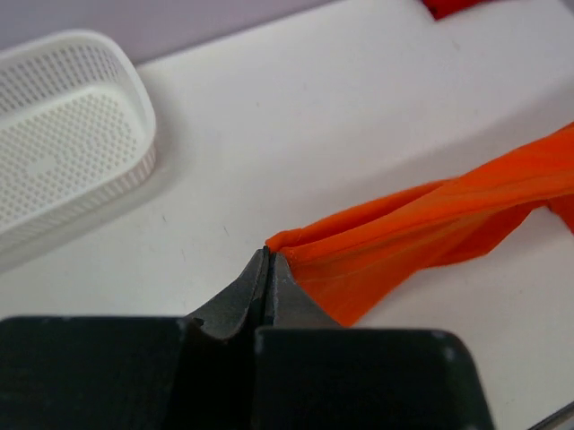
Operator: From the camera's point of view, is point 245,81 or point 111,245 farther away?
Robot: point 245,81
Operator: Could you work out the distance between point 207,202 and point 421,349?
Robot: 18.9 inches
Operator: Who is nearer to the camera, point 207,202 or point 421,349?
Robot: point 421,349
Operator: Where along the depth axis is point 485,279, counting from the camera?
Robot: 18.7 inches
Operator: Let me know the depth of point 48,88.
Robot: 20.2 inches
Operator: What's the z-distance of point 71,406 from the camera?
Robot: 1.1 inches
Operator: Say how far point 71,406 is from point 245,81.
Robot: 23.0 inches
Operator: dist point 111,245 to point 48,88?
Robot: 10.2 inches
